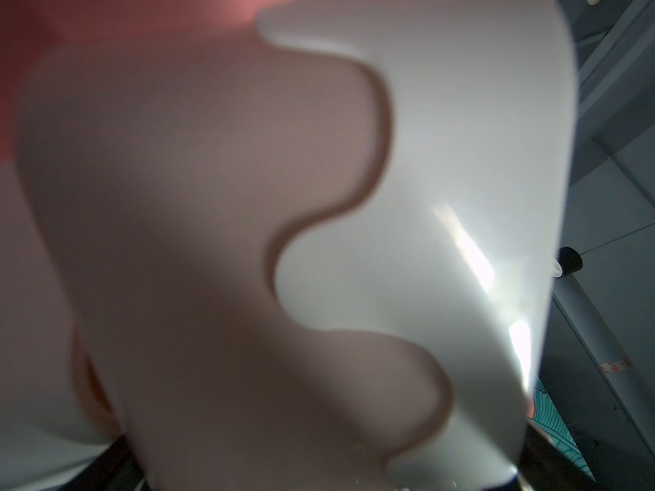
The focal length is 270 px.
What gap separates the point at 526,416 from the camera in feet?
0.213

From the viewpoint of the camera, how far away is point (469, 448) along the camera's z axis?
65mm

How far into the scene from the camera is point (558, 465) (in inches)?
2.38

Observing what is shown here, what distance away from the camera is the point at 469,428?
6.4 cm

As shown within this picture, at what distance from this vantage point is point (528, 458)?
0.064 m

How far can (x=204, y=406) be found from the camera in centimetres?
6.5

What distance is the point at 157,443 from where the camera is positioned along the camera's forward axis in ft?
0.222
